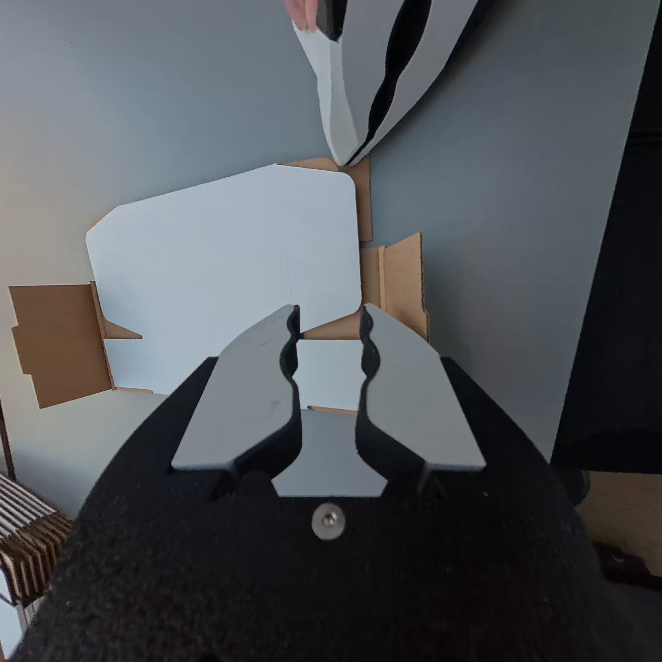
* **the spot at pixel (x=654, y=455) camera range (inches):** 8
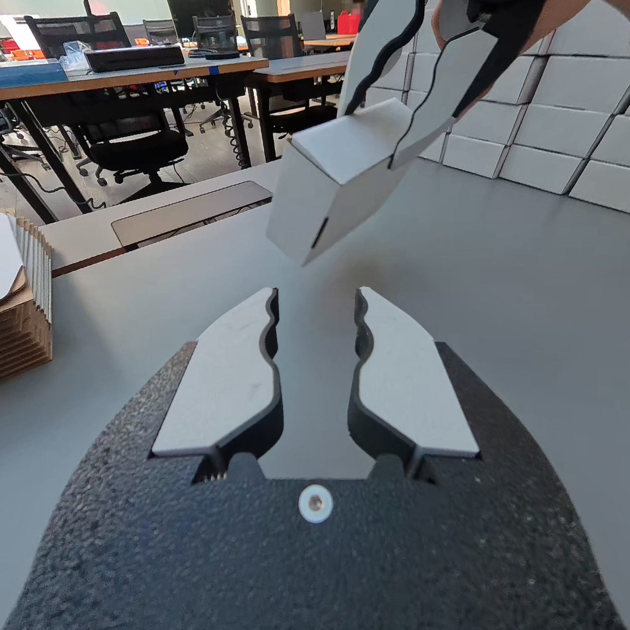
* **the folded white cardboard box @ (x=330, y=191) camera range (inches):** 8
